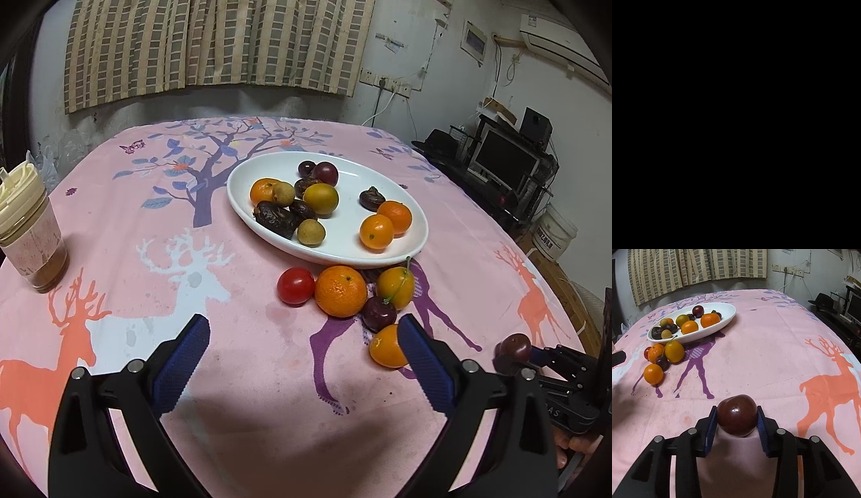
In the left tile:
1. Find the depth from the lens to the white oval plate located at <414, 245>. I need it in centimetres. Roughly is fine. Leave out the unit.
24
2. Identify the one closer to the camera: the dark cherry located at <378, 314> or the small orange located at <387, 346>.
small orange
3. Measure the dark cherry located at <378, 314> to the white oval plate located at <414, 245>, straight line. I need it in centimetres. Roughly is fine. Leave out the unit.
11
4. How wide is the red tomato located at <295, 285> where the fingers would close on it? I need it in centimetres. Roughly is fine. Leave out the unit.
3
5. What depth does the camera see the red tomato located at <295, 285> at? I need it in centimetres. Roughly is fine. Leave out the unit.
18
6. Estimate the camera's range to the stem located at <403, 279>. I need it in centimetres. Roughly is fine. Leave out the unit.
18
